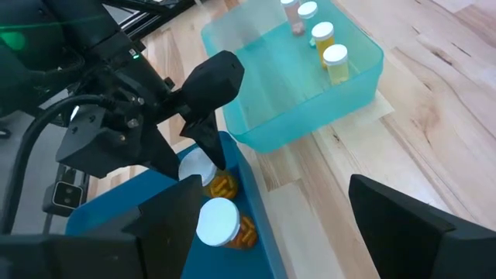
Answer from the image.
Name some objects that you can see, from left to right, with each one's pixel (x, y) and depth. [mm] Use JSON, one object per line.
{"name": "small clear vial", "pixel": [221, 223], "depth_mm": 240}
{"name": "blue plastic bin", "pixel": [264, 260], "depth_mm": 276}
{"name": "teal plastic bin", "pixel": [285, 94], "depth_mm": 375}
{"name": "small yellow vial", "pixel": [323, 35], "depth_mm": 312}
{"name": "small yellow vial", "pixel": [335, 56], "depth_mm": 286}

